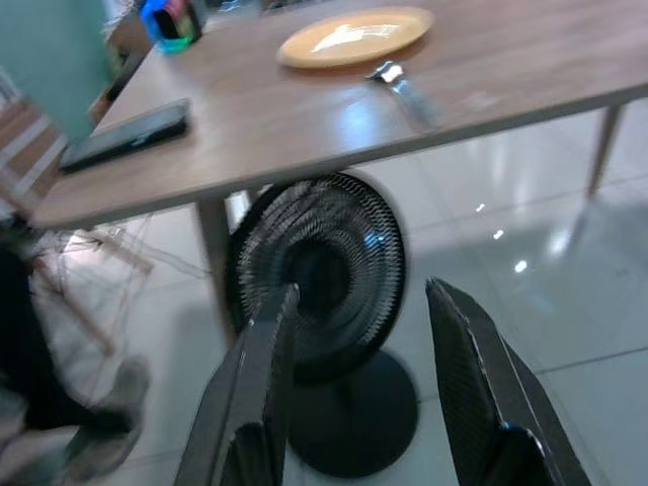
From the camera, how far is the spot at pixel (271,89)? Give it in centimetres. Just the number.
52.3

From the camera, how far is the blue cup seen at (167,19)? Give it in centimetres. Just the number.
77.4

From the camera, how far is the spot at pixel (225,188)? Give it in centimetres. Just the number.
38.9

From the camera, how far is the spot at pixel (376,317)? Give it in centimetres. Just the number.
63.4

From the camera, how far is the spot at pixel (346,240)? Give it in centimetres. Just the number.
61.9

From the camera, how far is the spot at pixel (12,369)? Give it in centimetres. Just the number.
78.0

